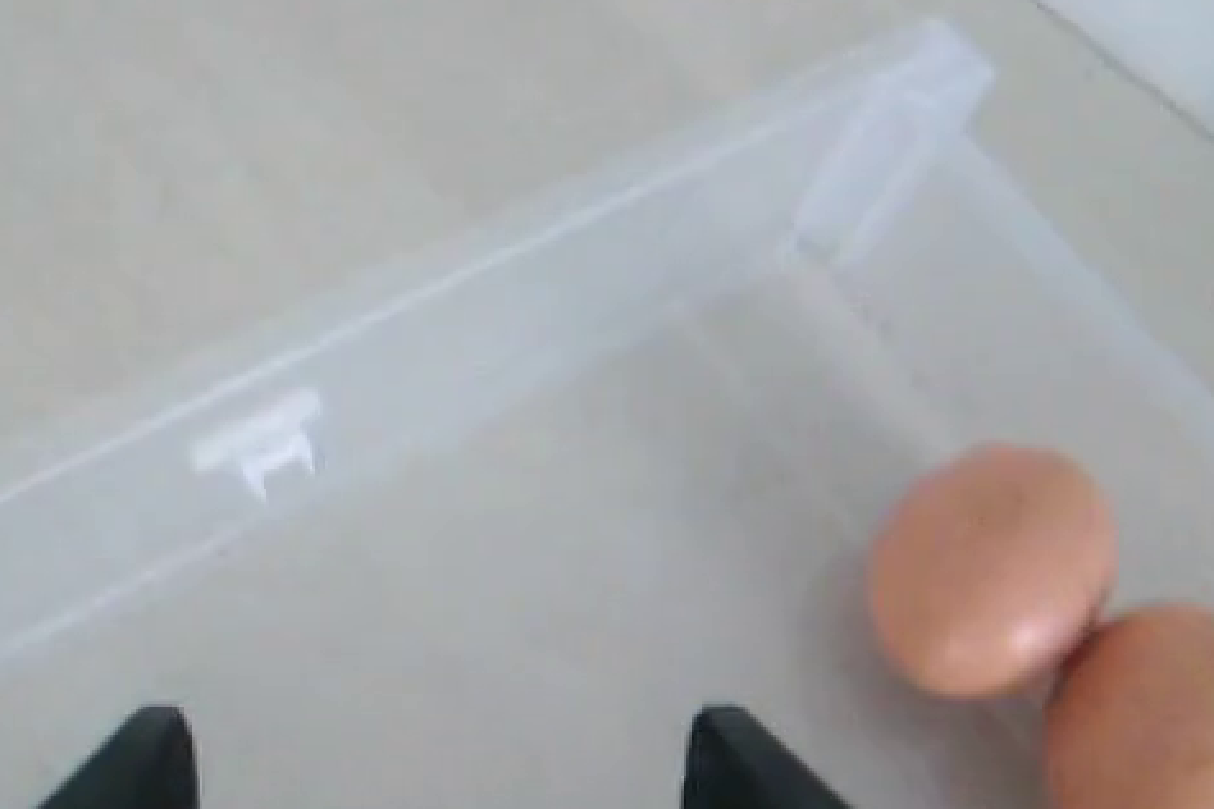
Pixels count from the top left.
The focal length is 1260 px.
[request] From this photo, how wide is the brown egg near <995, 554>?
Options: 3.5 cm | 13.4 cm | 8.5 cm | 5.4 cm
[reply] 5.4 cm
